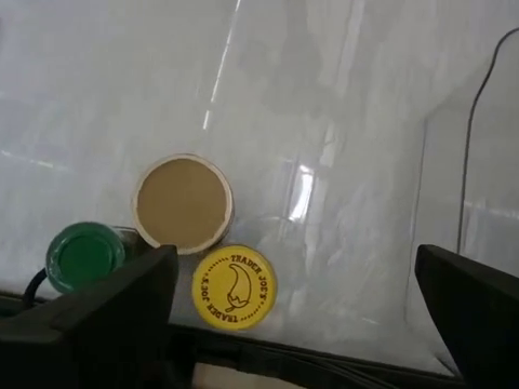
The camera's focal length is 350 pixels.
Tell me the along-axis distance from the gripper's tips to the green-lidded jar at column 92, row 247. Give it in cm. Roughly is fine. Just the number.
8
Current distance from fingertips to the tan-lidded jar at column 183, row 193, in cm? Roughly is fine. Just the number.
11
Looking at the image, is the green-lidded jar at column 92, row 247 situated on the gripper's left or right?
left
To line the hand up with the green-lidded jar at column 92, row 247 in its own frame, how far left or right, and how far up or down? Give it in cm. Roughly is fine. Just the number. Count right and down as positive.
-11, 4
